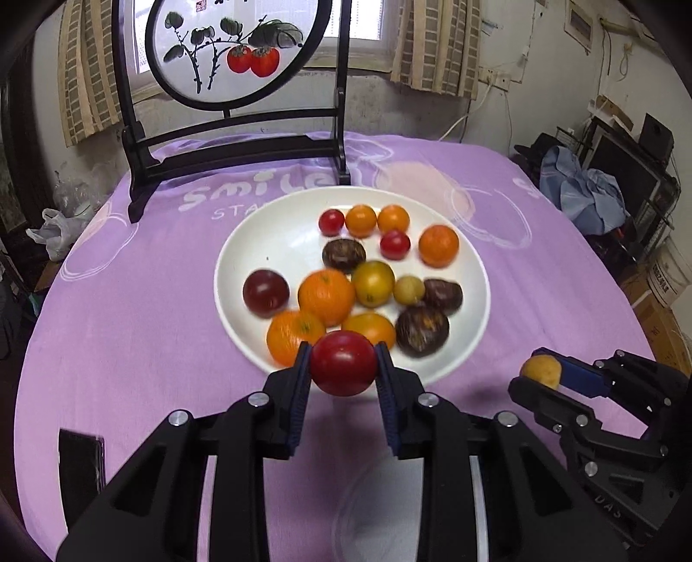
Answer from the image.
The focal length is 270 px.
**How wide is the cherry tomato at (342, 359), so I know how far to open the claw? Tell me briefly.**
Close to 2.7 centimeters.

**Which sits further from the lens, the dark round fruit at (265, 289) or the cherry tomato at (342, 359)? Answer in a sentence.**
The dark round fruit is farther.

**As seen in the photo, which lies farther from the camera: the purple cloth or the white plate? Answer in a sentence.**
I'd go with the white plate.

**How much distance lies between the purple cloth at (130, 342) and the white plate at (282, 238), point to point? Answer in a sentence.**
They're about 19.8 centimeters apart.

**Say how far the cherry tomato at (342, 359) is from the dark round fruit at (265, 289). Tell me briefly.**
Straight line: 12.0 centimeters.

